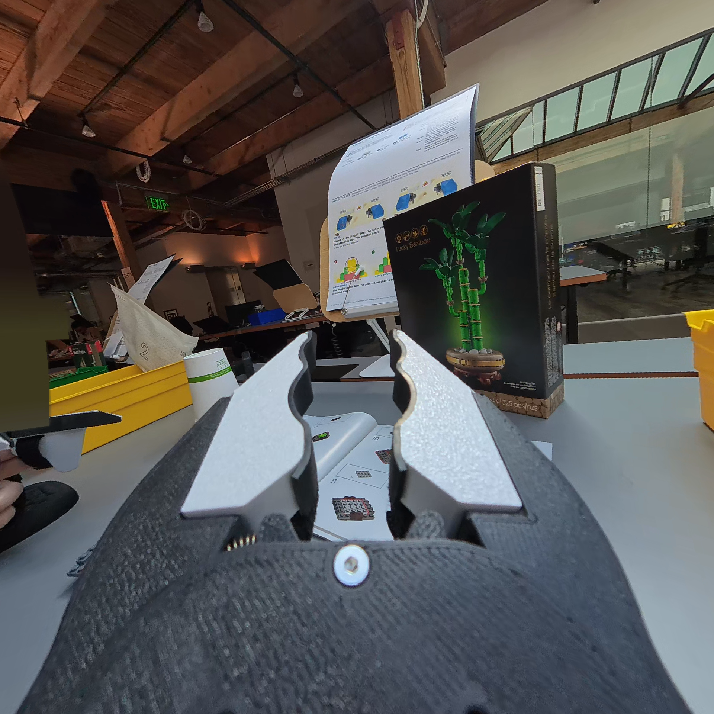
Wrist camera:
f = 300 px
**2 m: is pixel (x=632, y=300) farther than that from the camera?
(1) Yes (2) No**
1

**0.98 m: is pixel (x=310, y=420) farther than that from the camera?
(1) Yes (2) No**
2

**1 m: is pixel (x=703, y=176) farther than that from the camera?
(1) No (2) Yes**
2

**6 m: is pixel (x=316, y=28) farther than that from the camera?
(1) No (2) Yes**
1

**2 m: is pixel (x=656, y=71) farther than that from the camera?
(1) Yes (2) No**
1

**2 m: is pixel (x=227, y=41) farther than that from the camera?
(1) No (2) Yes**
2

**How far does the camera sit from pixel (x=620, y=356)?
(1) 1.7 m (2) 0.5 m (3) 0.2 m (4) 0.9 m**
2

